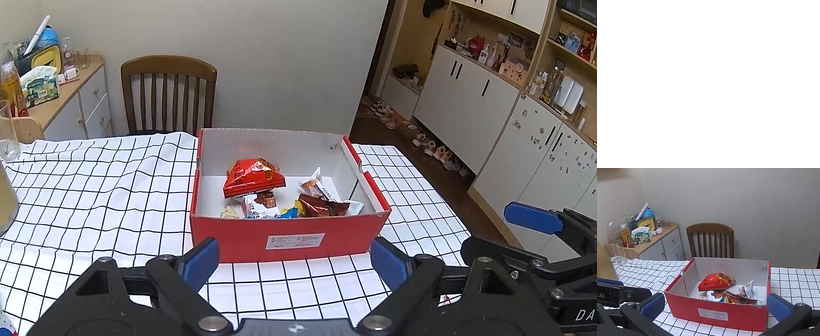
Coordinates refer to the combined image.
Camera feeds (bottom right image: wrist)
Set the gripper width for the red bag @ (715,281): how wide is it? No need to be exact.
Answer:
55mm
If you measured the red bag @ (715,281) with a tape, what would you get along its longest side? No need to be exact.
Answer:
121mm
Which one is more in the foreground, the box @ (719,313) or the gold jug @ (598,258)?
Answer:
the box
Kindly provide the distance between the box @ (719,313) and the red bag @ (715,281). No need to be exact.
Answer:
146mm
What's the depth to the red bag @ (715,281)? No need to be exact.
Answer:
501mm
